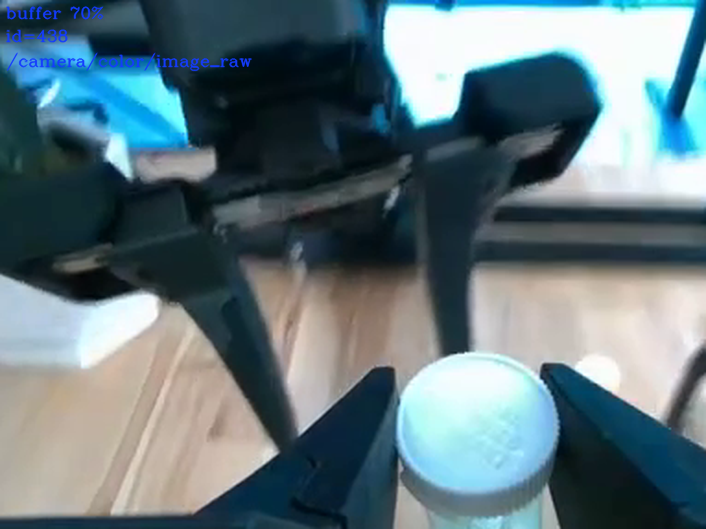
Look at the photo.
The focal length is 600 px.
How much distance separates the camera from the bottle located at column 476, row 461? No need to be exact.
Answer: 84 millimetres.
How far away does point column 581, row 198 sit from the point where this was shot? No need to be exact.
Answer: 574 millimetres.
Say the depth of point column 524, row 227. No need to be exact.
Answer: 540 millimetres.
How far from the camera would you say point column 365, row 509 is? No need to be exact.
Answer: 70 millimetres.
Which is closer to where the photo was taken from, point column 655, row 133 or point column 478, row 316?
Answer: Point column 478, row 316.
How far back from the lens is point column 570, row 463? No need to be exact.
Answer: 81 millimetres.
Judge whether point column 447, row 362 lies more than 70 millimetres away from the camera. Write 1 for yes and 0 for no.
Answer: 1
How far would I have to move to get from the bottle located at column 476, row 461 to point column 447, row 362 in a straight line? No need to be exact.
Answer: 17 millimetres.
